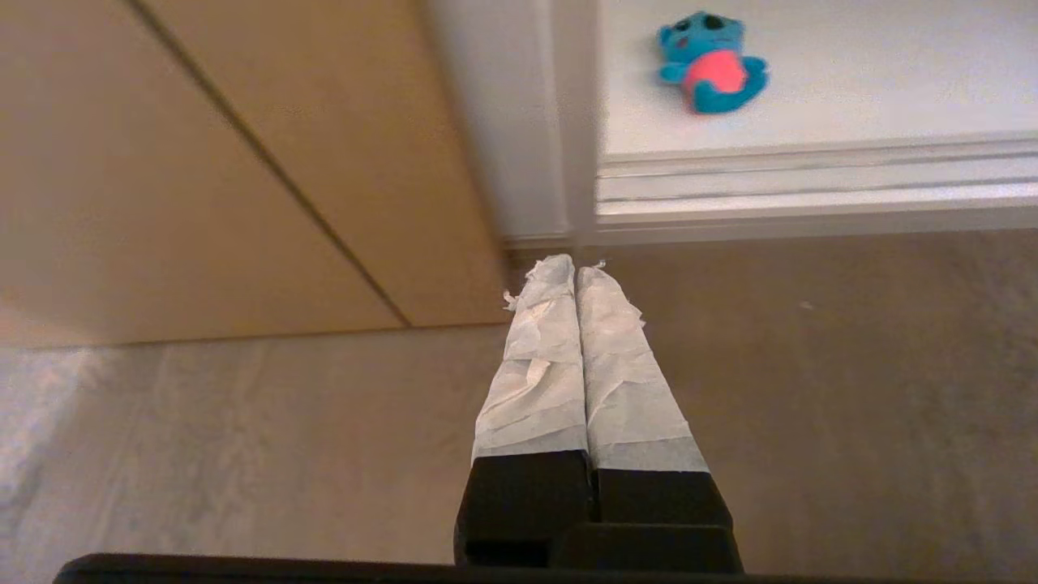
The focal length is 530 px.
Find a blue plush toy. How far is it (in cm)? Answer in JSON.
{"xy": [718, 75], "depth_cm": 70.8}
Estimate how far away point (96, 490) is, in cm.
72.2
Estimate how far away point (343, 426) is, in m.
0.714
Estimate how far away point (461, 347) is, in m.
0.738
